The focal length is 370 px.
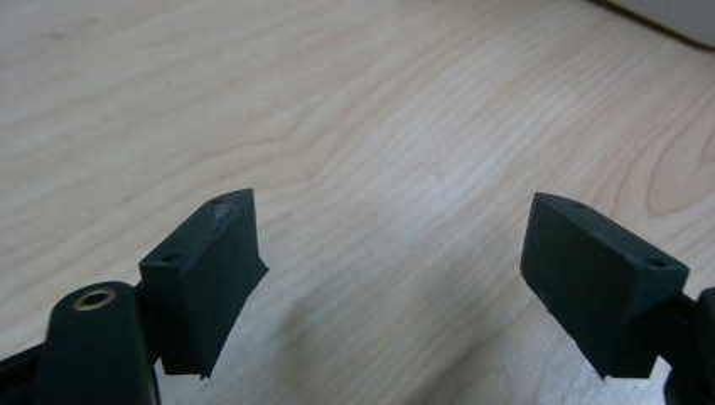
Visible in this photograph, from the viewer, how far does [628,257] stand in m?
0.066

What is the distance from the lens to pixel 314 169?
0.149 m

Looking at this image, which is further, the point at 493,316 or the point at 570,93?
the point at 570,93

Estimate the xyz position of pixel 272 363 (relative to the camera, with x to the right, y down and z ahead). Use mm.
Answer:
(-26, 48, 110)

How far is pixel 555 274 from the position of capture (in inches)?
3.36

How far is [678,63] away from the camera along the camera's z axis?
176 mm

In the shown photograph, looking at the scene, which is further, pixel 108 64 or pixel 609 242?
pixel 108 64

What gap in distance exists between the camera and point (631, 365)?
69 mm

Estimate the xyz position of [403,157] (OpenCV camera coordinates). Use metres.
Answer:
(0.019, -0.019, 0.151)

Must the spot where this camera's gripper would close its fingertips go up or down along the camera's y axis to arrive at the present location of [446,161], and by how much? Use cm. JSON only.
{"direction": "up", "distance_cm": 2.4}

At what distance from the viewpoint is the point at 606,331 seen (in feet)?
0.232

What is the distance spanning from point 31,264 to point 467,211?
0.525 ft

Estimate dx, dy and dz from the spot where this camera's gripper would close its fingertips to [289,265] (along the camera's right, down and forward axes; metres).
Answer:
(-0.033, 0.014, 0.014)

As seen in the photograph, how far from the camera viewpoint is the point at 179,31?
21.0cm

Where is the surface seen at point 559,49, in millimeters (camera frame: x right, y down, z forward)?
(103, -78, 185)

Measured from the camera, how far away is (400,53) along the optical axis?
189 millimetres

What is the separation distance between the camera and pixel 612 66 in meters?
0.177

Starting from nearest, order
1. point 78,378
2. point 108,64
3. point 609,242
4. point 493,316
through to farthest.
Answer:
point 78,378, point 609,242, point 493,316, point 108,64

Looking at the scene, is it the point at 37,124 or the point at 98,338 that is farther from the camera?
the point at 37,124

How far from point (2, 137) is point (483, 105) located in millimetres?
221

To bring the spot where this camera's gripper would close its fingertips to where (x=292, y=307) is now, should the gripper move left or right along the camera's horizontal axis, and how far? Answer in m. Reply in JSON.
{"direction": "left", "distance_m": 0.031}

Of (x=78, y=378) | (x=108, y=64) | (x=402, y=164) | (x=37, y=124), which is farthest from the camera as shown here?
(x=108, y=64)

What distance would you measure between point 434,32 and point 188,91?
132 mm

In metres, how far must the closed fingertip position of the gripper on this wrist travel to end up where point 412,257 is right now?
0.020

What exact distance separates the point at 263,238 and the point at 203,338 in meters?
0.065

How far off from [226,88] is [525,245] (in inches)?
5.98

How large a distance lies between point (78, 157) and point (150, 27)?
0.326ft
